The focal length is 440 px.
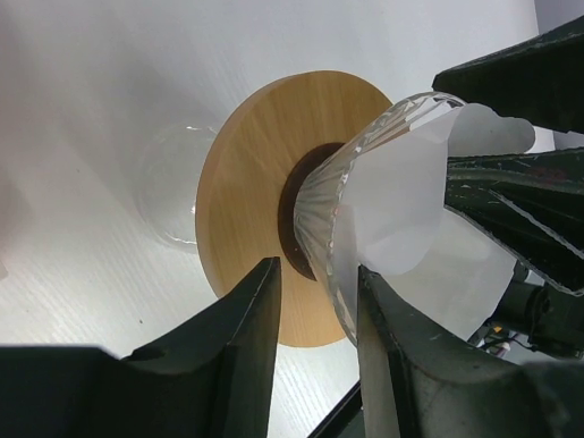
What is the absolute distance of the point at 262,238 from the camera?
172 millimetres

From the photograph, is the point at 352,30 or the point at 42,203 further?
the point at 352,30

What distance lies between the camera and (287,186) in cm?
17.6

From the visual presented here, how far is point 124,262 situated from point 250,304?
0.206 m

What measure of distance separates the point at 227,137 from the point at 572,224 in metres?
0.123

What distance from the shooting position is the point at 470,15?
473 millimetres

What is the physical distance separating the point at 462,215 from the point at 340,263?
0.226 feet

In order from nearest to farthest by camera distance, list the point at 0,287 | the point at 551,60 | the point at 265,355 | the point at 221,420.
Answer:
the point at 221,420 → the point at 265,355 → the point at 551,60 → the point at 0,287

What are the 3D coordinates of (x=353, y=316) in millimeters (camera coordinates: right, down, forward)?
(19, 29, 134)

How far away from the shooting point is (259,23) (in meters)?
0.321

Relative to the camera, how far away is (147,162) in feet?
0.938

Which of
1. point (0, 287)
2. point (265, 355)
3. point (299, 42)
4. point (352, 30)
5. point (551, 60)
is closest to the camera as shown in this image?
point (265, 355)

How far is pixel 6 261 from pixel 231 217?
0.159 m

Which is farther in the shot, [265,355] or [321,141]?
[321,141]

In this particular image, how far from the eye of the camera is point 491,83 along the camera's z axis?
0.596ft

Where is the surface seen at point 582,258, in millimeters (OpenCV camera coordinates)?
(98, 13, 144)

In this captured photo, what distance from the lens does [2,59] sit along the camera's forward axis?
0.234 m

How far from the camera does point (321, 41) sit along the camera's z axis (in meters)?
0.357

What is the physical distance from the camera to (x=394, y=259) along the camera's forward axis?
5.60 inches

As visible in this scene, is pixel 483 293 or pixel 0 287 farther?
pixel 0 287

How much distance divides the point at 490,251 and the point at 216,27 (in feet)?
0.761

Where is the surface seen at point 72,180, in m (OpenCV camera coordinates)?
(-0.127, -0.022, 0.261)
